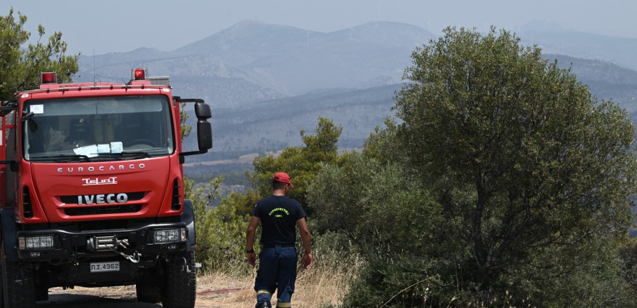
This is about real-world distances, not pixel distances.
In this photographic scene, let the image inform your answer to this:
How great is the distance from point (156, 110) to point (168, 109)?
15cm

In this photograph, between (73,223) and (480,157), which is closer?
(73,223)

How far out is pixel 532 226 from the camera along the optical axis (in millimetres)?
27922

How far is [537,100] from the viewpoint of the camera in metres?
26.9

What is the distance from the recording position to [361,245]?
49.5 m

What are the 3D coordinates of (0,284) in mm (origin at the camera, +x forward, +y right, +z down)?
(19469, -4425, 1820)

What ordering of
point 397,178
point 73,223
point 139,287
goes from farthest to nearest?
point 397,178
point 139,287
point 73,223

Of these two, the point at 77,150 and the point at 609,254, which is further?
the point at 609,254

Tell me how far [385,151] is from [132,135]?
29586mm

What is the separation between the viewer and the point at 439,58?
2908 centimetres

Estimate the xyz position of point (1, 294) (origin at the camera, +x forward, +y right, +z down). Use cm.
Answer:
(1944, -440, 196)

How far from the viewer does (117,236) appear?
17.3 metres

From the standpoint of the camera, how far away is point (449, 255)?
3002 cm

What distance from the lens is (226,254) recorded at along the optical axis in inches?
1551

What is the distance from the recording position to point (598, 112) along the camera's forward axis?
26.9m

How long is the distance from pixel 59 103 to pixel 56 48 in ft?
63.2

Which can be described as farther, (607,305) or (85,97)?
(607,305)

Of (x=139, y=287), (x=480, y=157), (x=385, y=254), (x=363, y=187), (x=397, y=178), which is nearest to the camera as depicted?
(x=139, y=287)

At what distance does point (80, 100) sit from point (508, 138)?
11262 millimetres

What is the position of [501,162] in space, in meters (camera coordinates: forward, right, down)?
(27.41, 3.59, 0.17)

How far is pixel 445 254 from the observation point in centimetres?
3033

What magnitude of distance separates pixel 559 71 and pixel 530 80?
0.90 metres

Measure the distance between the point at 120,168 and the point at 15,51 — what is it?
17.9 m
